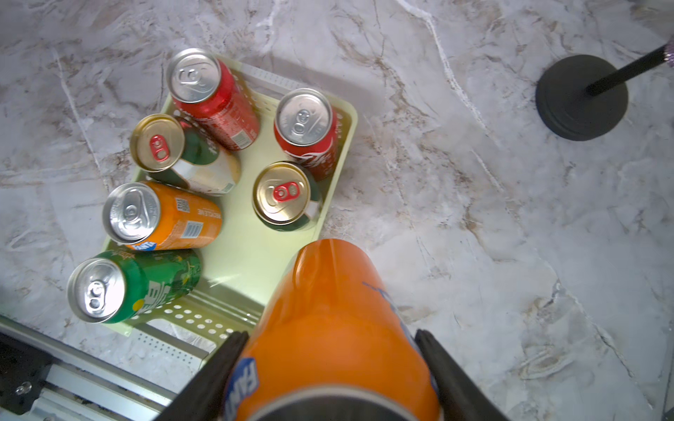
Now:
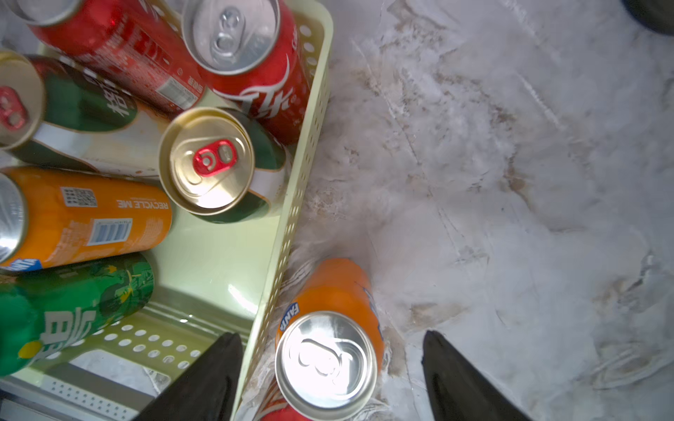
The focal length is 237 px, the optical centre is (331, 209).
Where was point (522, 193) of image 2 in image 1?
[474, 232]
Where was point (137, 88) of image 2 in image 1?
[219, 135]
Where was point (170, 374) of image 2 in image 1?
[214, 341]
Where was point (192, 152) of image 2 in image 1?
[273, 186]
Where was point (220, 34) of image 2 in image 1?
[297, 123]
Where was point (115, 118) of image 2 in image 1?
[210, 156]
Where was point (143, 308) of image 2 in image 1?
[187, 294]
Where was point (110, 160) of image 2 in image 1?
[200, 182]
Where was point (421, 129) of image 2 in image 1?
[408, 181]
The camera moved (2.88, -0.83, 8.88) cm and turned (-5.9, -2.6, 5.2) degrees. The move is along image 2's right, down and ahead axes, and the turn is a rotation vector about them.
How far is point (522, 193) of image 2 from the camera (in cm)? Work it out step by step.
In image 1: (474, 232)
Lens distortion: small
Without the rotation = (474, 232) rotated by (5.9, 2.6, -5.2) degrees = (489, 194)
Shift in x = 489 − 522 = -33 px
Pixels from centre = 489 − 331 = 158 px
Depth = (focal length × move right − pixels from centre × move ahead) ÷ shift = (237 × 2.88 − 158 × 8.88) ÷ (-33) = (682.56 − 1403.04) ÷ (-33) = -720.48 ÷ (-33) = 21.8 cm
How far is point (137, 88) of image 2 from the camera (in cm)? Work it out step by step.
In image 1: (219, 135)
Lens distortion: small, but non-square pixels can throw off triangulation
Estimated depth ≈ 19.3 cm
